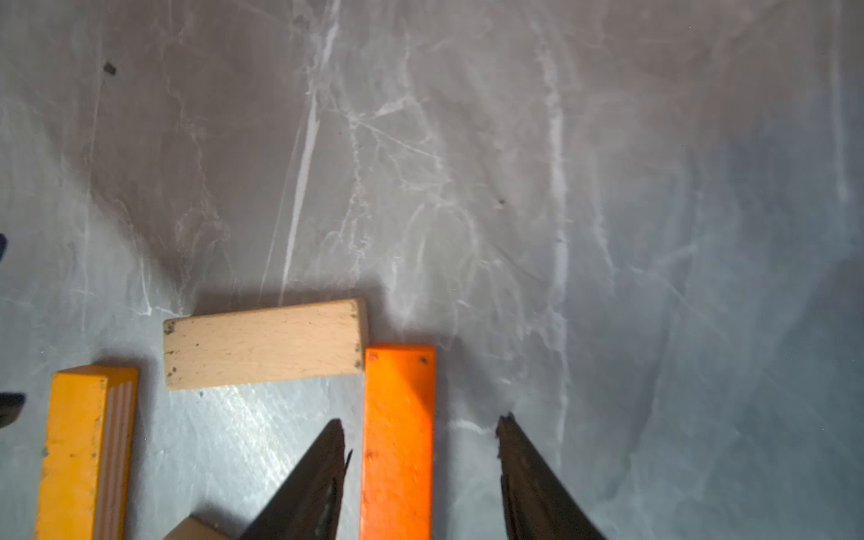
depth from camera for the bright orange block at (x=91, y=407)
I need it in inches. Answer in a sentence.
In this image, the depth of the bright orange block at (x=91, y=407) is roughly 5.3 in.
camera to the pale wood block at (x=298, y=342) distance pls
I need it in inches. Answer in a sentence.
The camera is separated from the pale wood block at (x=298, y=342) by 5.2 in.
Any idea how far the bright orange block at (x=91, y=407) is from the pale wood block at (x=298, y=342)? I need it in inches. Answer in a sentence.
The bright orange block at (x=91, y=407) and the pale wood block at (x=298, y=342) sit about 3.9 in from each other.
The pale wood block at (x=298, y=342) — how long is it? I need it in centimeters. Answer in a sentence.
Along its longest axis, the pale wood block at (x=298, y=342) measures 9.1 cm.
